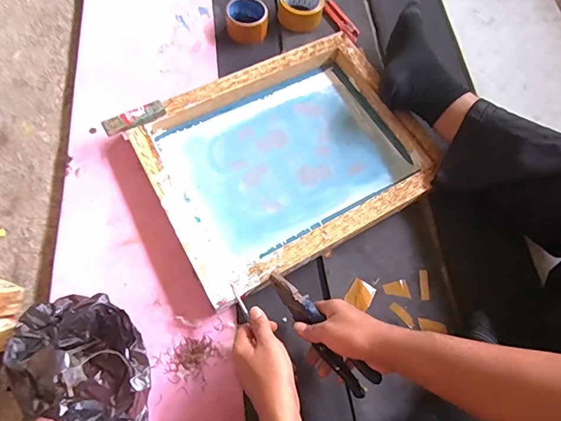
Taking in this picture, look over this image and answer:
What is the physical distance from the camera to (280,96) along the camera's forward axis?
2.498 ft

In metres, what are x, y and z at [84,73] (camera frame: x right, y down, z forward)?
(-0.369, -0.259, 0.740)

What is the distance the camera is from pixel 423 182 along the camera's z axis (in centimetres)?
65.9

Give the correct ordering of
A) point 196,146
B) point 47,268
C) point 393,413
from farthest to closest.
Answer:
1. point 196,146
2. point 47,268
3. point 393,413

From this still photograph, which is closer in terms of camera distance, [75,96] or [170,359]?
[170,359]

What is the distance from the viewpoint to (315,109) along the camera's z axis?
748 mm

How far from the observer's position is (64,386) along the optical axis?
524mm

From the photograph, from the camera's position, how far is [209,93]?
70.8 cm

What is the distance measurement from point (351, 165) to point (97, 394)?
1.725 feet

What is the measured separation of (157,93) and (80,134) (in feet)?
0.516

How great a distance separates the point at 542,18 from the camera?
2.863ft

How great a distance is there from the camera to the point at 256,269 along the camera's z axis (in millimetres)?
582

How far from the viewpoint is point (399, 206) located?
2.106ft

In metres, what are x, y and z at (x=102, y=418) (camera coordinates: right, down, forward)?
(-0.202, 0.237, 0.447)

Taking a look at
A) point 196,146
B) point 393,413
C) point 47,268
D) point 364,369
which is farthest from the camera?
point 196,146

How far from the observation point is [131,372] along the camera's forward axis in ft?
1.746

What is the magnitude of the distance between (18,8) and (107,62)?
0.877ft

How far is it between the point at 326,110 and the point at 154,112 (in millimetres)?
313

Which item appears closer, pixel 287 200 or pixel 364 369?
pixel 364 369

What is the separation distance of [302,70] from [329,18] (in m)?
0.170

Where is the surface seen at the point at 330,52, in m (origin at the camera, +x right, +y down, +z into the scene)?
(0.098, -0.310, 0.774)

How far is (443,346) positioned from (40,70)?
0.836m

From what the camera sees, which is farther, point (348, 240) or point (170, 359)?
point (348, 240)
